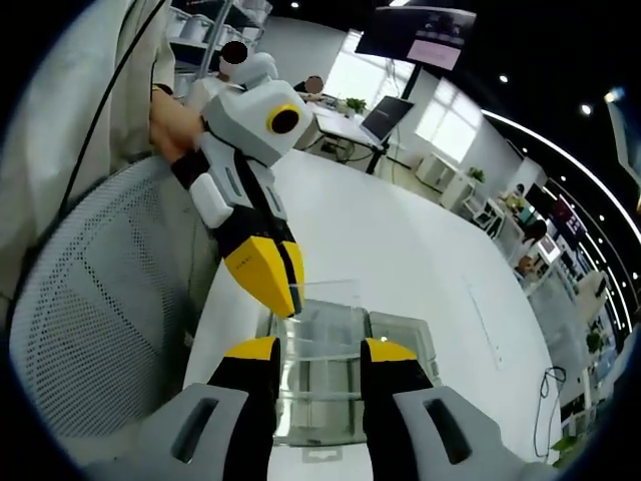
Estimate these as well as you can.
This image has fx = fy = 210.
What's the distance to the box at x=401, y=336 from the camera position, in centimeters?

26

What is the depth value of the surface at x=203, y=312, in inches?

9

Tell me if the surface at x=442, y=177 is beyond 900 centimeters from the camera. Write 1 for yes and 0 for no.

0

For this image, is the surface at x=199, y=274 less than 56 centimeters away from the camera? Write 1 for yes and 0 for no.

1

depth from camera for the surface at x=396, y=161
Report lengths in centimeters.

450

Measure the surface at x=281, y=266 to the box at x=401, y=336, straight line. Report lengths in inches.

9

